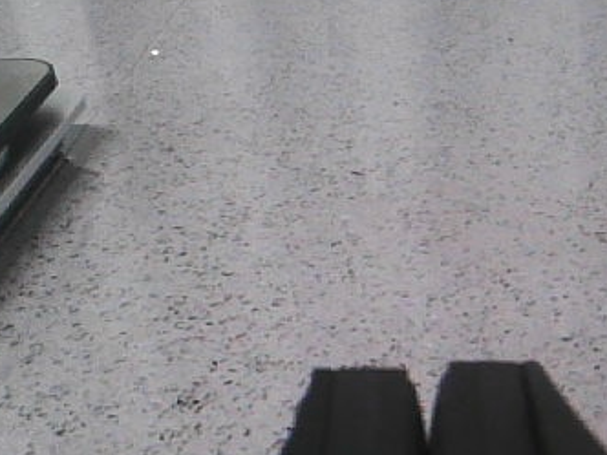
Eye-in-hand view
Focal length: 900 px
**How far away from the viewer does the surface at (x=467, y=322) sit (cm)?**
26.1 centimetres

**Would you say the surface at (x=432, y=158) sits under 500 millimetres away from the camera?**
yes

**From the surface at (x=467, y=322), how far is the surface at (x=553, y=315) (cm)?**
2.5 centimetres

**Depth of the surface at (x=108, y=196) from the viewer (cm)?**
35.4 centimetres

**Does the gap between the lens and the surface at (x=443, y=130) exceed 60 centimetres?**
no

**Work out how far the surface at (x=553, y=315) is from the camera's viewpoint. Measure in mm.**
258 millimetres

